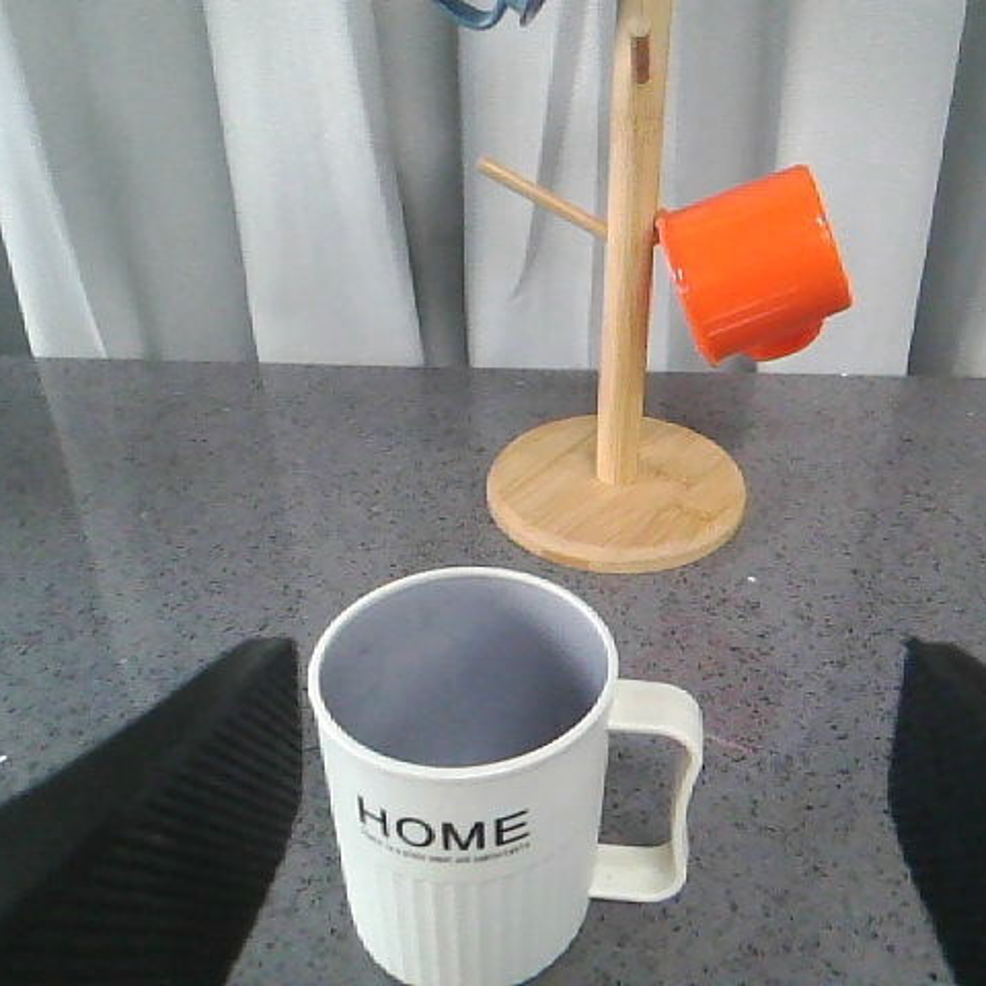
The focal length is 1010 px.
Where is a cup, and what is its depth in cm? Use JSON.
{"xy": [752, 255], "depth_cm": 42.1}
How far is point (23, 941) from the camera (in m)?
0.07
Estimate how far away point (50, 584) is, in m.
0.45
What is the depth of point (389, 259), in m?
0.60
